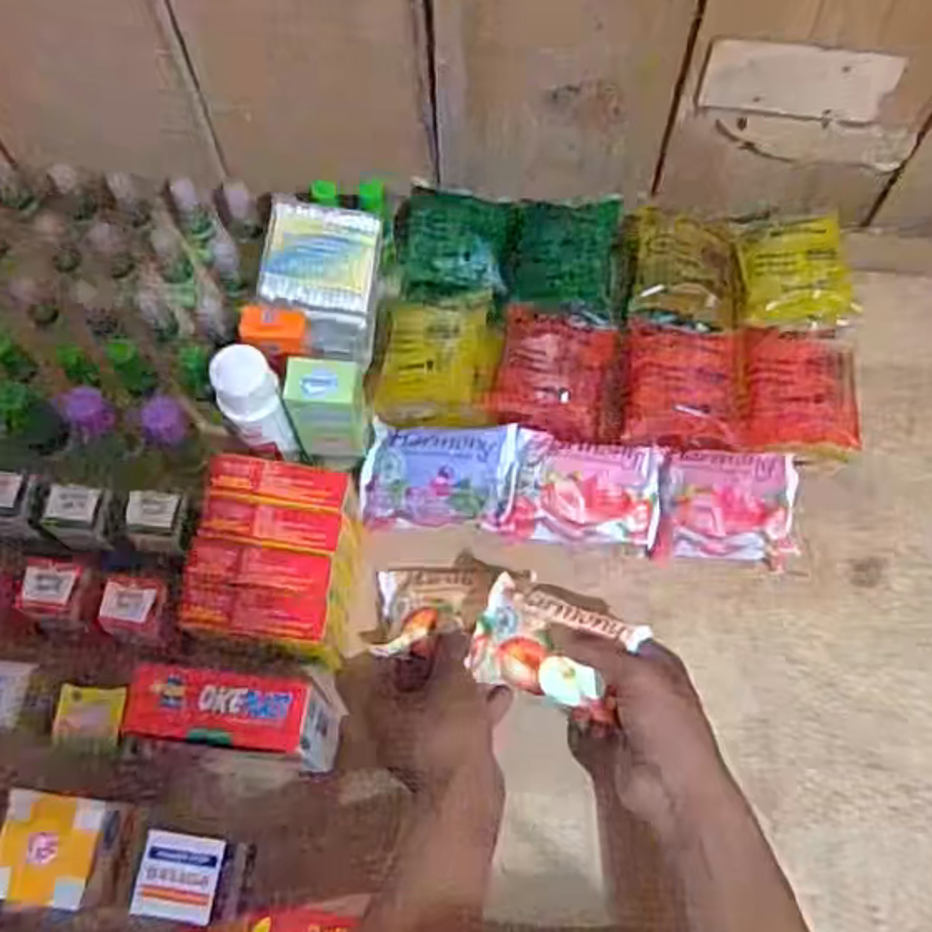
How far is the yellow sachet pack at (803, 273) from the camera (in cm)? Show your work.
Opposite edges: (739, 272), (851, 272)
Physical size ≈ 7.9 cm
Size in the image = 851 - 739 = 112 px
Focal length ≈ 940 px
Distance = focal length * physical size / size in the image = 940 * 7.9 / 112 = 66.3 cm
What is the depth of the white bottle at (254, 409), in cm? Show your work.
Opposite edges: (232, 344), (267, 452)
Physical size ≈ 7.3 cm
Size in the image = sqrt((267 - 232)^2 + (452 - 344)^2) = 114 px
Distance = focal length * physical size / size in the image = 940 * 7.3 / 114 = 60.2 cm
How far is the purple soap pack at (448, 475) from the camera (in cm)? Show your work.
Opposite edges: (359, 480), (513, 476)
Physical size ≈ 10.3 cm
Size in the image = sqrt((513 - 359)^2 + (480 - 476)^2) = 154 px
Distance = focal length * physical size / size in the image = 940 * 10.3 / 154 = 62.9 cm
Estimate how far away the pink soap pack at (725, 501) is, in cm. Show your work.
Opposite edges: (658, 508), (795, 508)
Physical size ≈ 9.2 cm
Size in the image = 795 - 658 = 137 px
Distance = focal length * physical size / size in the image = 940 * 9.2 / 137 = 63.1 cm
